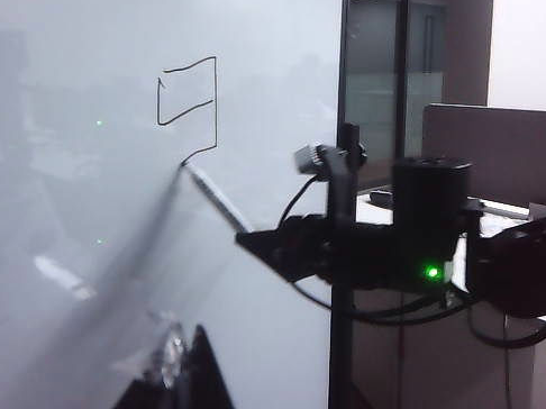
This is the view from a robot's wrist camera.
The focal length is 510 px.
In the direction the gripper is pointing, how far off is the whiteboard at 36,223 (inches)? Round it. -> Something like 12 in.
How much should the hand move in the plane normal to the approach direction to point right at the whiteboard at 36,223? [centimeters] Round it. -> Go 18 cm to the left and 22 cm down.
